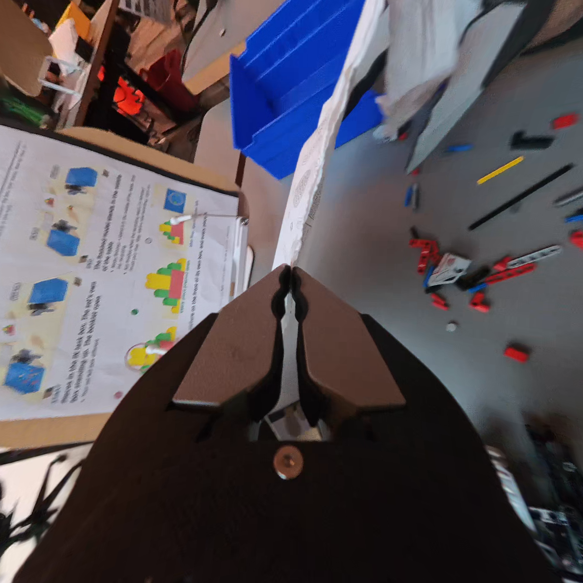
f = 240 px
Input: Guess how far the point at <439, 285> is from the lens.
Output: 268 mm
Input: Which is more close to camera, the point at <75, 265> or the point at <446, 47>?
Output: the point at <446, 47>
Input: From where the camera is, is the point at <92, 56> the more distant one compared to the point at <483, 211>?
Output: yes
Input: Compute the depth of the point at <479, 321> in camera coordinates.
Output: 245 mm
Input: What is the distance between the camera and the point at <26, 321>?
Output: 230 mm
